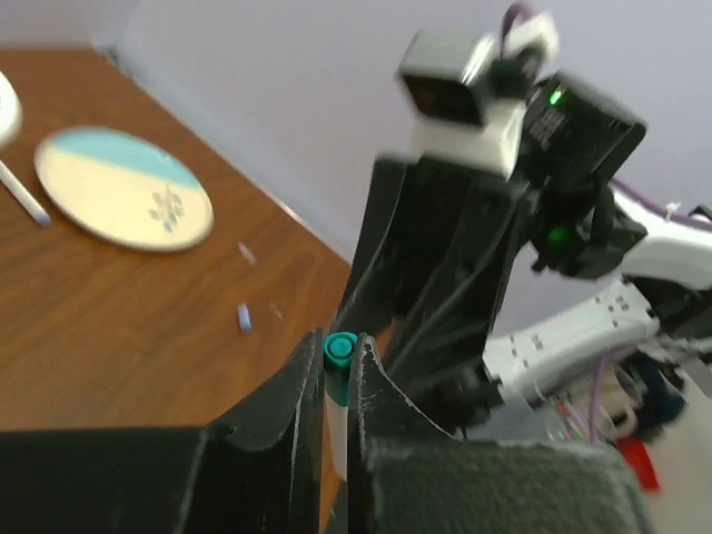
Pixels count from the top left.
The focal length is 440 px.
<question>closer to camera: the point at (121, 304) or the point at (344, 96)?
(A) the point at (344, 96) (B) the point at (121, 304)</question>
<answer>(B)</answer>
<question>Camera distance of the point at (433, 239)?
(A) 14.6 centimeters (B) 21.0 centimeters (C) 30.1 centimeters (D) 10.2 centimeters</question>
<answer>(B)</answer>
<question>In this picture, how far from the camera is the point at (13, 303)?
(A) 74.8 centimeters (B) 38.9 centimeters</question>
<answer>(B)</answer>
<question>Range to the point at (475, 408)?
(A) 96.6 centimeters (B) 51.8 centimeters</question>
<answer>(B)</answer>
<question>What's the depth to the point at (337, 295)?
(A) 46.9 centimeters (B) 71.1 centimeters</question>
<answer>(B)</answer>
<question>What is the true 3D distance from the point at (433, 239) to the point at (121, 304)?
(A) 24.9 centimeters (B) 38.4 centimeters (C) 16.1 centimeters</question>
<answer>(B)</answer>
